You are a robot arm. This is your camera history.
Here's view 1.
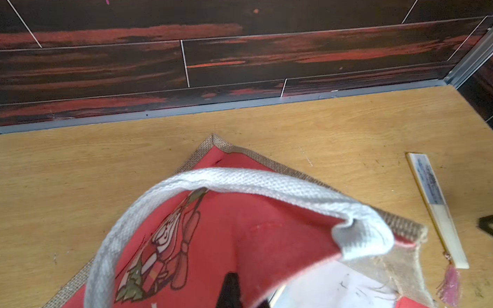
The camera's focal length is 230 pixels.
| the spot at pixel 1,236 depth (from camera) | 36.0cm |
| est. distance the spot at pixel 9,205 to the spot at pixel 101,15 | 33.6cm |
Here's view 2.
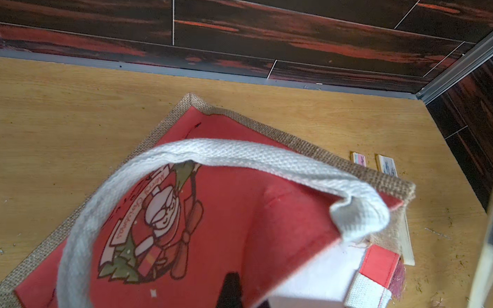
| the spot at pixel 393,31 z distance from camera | 49.7cm |
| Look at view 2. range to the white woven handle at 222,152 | 13.8cm |
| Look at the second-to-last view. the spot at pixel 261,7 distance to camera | 39.1cm |
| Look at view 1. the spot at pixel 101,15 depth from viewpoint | 34.6cm |
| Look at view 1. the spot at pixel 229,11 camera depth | 38.4cm |
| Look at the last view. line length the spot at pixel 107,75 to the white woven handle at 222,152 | 40.6cm |
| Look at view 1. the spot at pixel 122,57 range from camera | 40.8cm |
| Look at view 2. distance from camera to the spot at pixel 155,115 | 42.1cm |
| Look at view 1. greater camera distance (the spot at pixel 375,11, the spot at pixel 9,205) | the spot at pixel 375,11 |
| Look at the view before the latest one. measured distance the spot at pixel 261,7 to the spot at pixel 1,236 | 54.6cm |
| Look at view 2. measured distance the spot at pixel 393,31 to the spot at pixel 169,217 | 57.0cm |
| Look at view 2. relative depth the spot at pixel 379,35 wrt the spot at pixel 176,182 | 34.8cm |
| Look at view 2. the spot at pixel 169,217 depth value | 14.1cm |
